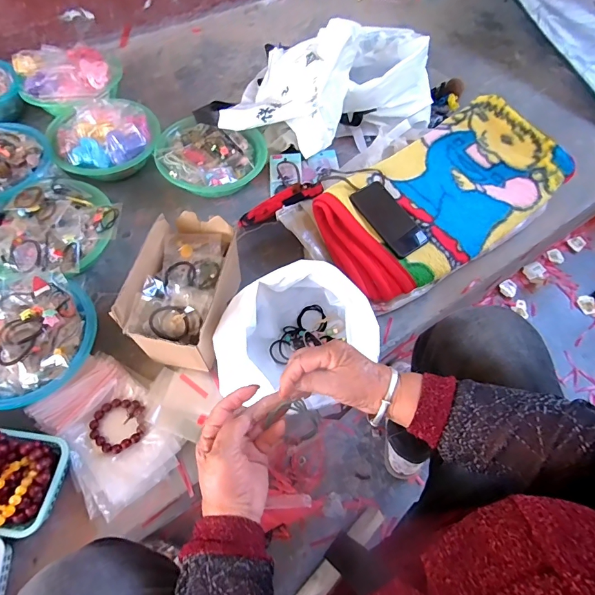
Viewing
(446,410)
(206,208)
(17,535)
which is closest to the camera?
(446,410)

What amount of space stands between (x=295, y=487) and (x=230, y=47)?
1261mm

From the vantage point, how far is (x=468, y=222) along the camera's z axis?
0.775m

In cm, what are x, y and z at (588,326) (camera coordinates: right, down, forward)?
(75.7, 7.6, 98.6)

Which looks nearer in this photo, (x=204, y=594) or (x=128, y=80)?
(x=204, y=594)

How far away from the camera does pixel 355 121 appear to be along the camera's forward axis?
965 mm

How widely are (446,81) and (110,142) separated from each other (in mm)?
923

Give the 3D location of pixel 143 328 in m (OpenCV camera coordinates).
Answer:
(-0.226, 0.045, 0.556)

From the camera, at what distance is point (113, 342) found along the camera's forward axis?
687 mm

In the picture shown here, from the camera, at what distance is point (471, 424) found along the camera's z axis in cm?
35.4

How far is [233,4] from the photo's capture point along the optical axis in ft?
4.146

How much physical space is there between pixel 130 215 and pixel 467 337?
28.60 inches

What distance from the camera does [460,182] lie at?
2.716 ft

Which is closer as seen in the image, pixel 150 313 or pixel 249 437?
pixel 249 437

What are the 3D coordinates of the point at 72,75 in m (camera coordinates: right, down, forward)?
(-0.524, -0.518, 0.884)

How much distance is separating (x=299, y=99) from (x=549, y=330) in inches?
32.91

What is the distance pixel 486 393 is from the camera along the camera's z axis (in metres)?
0.365

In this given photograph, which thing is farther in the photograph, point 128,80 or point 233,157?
point 128,80

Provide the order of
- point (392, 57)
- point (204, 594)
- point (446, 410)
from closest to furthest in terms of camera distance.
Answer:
point (204, 594), point (446, 410), point (392, 57)

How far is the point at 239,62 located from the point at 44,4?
20.16 inches

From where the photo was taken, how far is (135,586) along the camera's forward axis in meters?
0.346

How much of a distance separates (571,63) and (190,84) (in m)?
1.117

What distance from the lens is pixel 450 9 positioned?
1514mm
